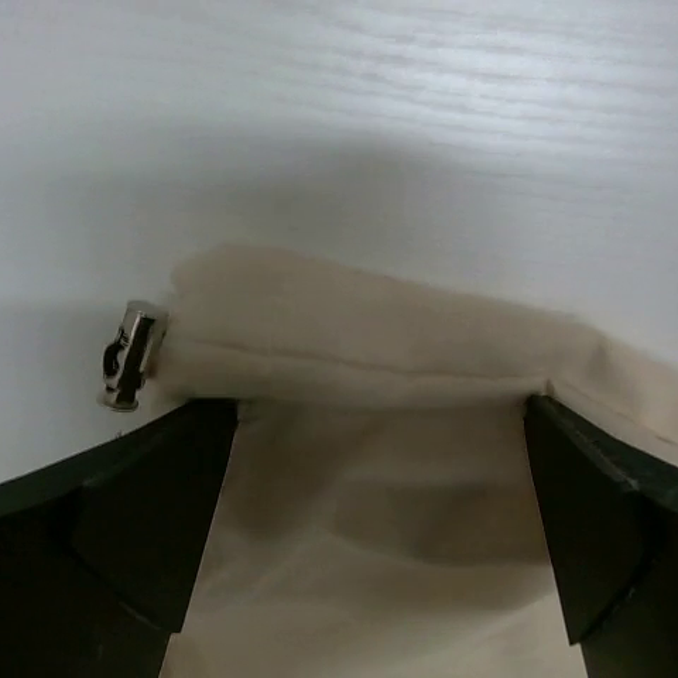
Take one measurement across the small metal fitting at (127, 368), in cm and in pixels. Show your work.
True size ~ 2.5 cm
Edge pixels: (116, 410), (146, 302)
Size in the image = sqrt((146 - 116)**2 + (410 - 302)**2) = 112 px
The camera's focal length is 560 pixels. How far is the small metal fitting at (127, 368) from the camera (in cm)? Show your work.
Depth = focal length * true size / size in the image = 560 * 2.5 / 112 = 12.5 cm
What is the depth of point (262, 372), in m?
0.124
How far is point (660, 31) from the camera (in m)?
0.120
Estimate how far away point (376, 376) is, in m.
0.126
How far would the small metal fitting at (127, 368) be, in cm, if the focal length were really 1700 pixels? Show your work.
Depth = focal length * true size / size in the image = 1700 * 2.5 / 112 = 37.9 cm
